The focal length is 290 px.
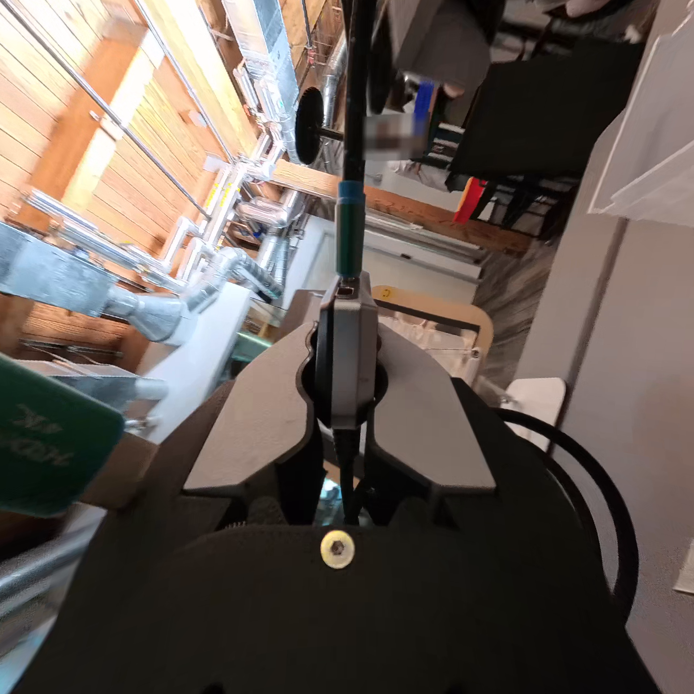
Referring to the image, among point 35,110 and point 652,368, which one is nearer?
point 652,368

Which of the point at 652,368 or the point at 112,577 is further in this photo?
the point at 652,368

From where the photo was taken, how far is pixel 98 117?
185.8 cm

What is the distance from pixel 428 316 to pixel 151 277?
2465mm

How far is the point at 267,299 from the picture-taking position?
3848mm

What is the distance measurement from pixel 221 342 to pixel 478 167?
265.5cm

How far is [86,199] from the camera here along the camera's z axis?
194.5 cm

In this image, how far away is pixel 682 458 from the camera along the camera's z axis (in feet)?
0.804

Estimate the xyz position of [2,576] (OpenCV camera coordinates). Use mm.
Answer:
(-2267, 1511, 1915)

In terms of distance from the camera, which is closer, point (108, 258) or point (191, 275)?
point (108, 258)

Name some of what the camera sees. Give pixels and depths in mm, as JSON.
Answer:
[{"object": "blue collar", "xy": [351, 191], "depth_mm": 91}, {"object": "grey HDMI switch", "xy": [351, 360], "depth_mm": 88}]

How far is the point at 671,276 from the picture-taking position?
0.321 metres

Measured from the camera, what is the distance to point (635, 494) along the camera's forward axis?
0.888 ft

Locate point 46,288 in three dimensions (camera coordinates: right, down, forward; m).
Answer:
(-1.675, -0.323, 1.620)

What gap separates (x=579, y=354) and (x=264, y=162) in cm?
321.3

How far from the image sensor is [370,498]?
10.4 centimetres

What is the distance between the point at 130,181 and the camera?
245.6cm

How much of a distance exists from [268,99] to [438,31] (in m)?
3.072
